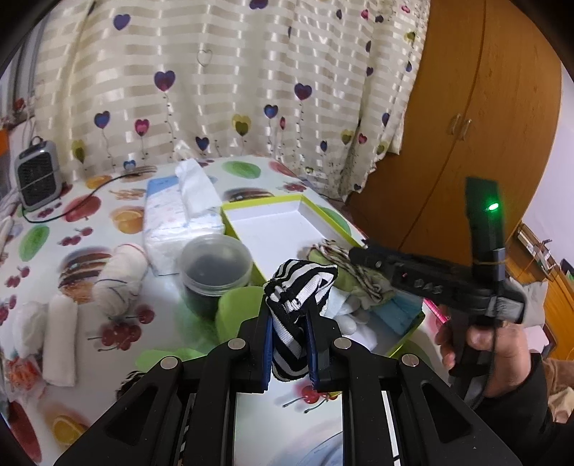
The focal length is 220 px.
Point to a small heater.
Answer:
(36, 175)

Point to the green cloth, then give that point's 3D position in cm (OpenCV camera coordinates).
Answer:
(344, 272), at (6.5, 3.3, 23.9)

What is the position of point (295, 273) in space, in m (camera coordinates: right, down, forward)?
(0.004, 0.015, 0.113)

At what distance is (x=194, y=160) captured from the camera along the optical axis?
284 millimetres

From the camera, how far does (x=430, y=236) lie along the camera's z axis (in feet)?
2.714

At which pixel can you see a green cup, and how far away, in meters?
[240,308], 0.160 meters

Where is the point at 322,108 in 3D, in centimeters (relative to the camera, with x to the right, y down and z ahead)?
(13.3, -50.2, 70.4)

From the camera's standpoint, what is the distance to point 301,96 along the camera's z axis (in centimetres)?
64.7

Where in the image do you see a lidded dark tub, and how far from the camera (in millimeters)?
(215,265), 188 millimeters

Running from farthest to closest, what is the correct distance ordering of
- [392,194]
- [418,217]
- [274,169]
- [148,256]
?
1. [392,194]
2. [418,217]
3. [274,169]
4. [148,256]

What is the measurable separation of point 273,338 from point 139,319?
0.561 feet

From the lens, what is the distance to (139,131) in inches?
17.11

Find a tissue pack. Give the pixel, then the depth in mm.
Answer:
(172, 218), 206 mm

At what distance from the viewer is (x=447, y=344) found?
0.489 ft

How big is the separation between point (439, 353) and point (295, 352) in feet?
0.829

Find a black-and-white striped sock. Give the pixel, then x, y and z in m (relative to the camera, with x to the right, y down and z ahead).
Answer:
(298,287), at (0.006, 0.021, 0.104)

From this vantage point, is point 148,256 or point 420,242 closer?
point 148,256

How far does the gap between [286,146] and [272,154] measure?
100 millimetres

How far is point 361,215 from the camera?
1.125 meters

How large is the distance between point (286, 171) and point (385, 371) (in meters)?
0.510

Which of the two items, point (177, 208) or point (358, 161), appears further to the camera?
point (358, 161)

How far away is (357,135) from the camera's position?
2.828ft

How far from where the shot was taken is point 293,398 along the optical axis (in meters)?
0.164
